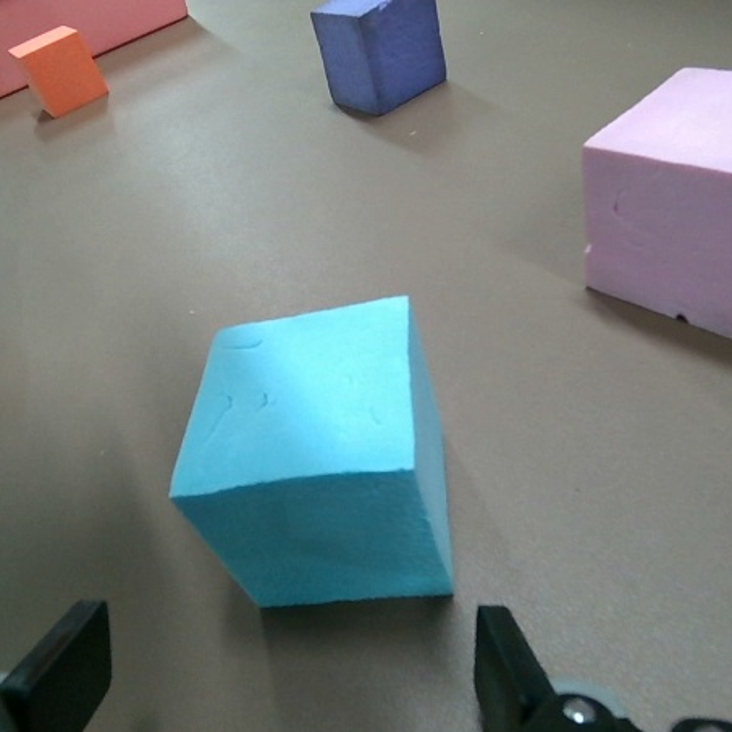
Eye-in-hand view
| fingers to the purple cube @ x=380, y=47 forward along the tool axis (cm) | 25.8 |
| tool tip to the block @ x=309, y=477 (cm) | 4.8 |
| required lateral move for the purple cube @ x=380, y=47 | right |
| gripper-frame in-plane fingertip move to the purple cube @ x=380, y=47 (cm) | 3.9 right; 24.8 up |
